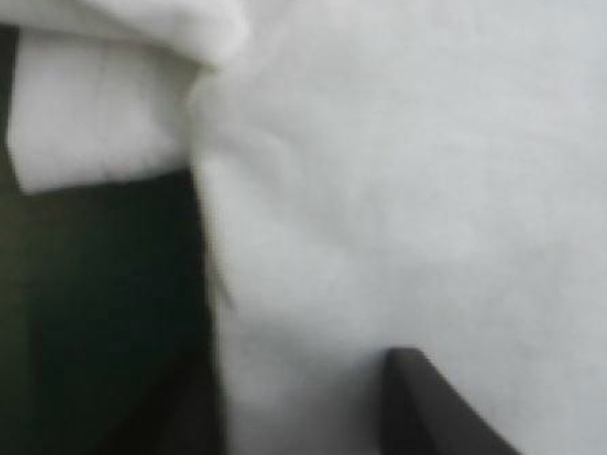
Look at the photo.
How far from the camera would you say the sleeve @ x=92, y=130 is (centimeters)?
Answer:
10.1 centimeters
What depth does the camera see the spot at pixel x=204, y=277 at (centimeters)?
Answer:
11.6 centimeters
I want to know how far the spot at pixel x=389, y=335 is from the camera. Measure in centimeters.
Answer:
11.3 centimeters
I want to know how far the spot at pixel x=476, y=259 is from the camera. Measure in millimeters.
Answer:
112 millimeters
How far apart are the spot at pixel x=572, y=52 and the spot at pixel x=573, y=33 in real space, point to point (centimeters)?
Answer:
0.3 centimeters
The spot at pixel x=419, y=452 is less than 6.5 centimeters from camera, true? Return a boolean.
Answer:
false
